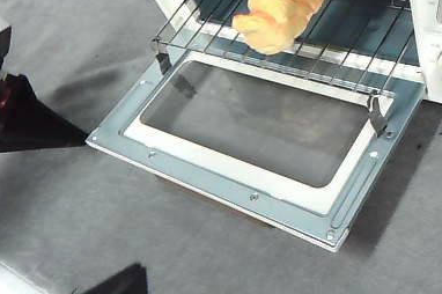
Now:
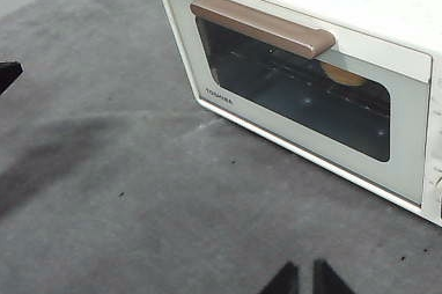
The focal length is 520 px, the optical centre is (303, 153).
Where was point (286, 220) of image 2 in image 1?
[295, 135]
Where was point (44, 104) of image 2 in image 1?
[35, 77]
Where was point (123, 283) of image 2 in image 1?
[150, 229]
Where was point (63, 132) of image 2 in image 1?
[59, 99]
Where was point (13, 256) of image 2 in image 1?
[41, 227]
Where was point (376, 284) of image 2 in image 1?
[396, 177]
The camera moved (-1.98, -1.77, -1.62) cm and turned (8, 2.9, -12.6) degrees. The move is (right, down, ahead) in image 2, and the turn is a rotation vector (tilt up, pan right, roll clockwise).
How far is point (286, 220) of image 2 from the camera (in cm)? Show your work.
Match in image 1: (295, 135)
Lens distortion: small
Corrected for the turn = (295, 135) rotated by (-8, -2.9, 12.6) degrees = (265, 203)
Disparity in x = 265 - 286 = -21 px
Pixels from centre = 265 - 303 = -38 px
Depth = (focal length * move right - pixels from centre * move ahead) / disparity = (520 * (-1.98) - (-38) * (-1.62)) / (-21) = (-1029.6 - 61.56) / (-21) = -1091.16 / (-21) = 52.0 cm
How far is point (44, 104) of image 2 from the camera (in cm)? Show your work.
Match in image 1: (35, 77)
Lens distortion: small
Corrected for the turn = (35, 77) rotated by (-8, -2.9, 12.6) degrees = (22, 89)
Disparity in x = 22 - 44 = -22 px
Pixels from centre = 22 - 303 = -281 px
Depth = (focal length * move right - pixels from centre * move ahead) / disparity = (520 * (-1.98) - (-281) * (-1.62)) / (-22) = (-1029.6 - 455.22) / (-22) = -1484.82 / (-22) = 67.5 cm
